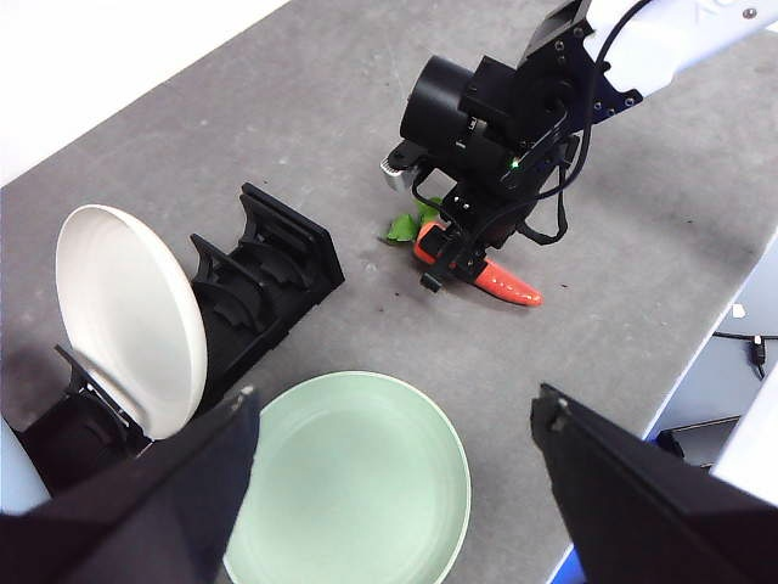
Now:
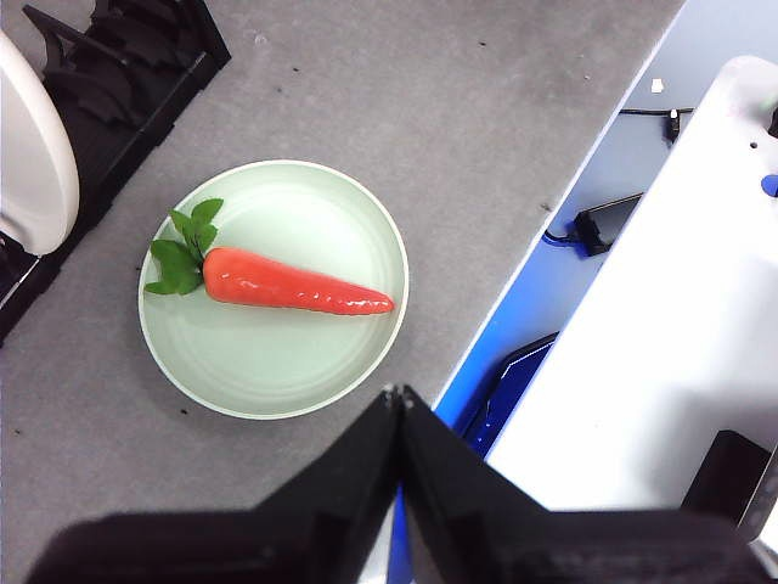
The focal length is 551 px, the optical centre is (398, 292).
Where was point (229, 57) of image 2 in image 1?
[343, 280]
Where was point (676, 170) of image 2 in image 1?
[759, 423]
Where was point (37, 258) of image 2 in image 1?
[150, 442]
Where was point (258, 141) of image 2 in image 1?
[357, 352]
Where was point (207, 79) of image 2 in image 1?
[322, 296]
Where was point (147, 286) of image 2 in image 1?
hidden
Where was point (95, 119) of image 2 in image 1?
[225, 322]
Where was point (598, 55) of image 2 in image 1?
[674, 304]
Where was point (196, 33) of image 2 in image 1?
[320, 262]
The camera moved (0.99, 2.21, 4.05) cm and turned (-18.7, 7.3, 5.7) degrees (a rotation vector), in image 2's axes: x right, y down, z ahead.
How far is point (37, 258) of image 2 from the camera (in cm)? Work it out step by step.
In image 1: (150, 442)
Lens distortion: small
With the camera's turn undone = (150, 442) rotated by (18.7, -7.3, -5.7) degrees = (81, 290)
Disparity in x = 81 - 37 = 44 px
Pixels from centre = 81 - 398 = -317 px
Depth = (focal length · move right - pixels from centre · move ahead) / disparity = (551 · 0.99 - (-317) · 4.05) / 44 = (545.49 - (-1283.85)) / 44 = 1829.34 / 44 = 41.6 cm
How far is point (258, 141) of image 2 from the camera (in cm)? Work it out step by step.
In image 1: (357, 352)
Lens distortion: small
With the camera's turn undone = (357, 352) rotated by (18.7, -7.3, -5.7) degrees = (281, 177)
Disparity in y = 177 - 141 = 36 px
Pixels from centre = 177 - 292 = -115 px
Depth = (focal length · move down - pixels from centre · move ahead) / disparity = (551 · 2.21 - (-115) · 4.05) / 36 = (1217.71 - (-465.75)) / 36 = 1683.46 / 36 = 46.8 cm
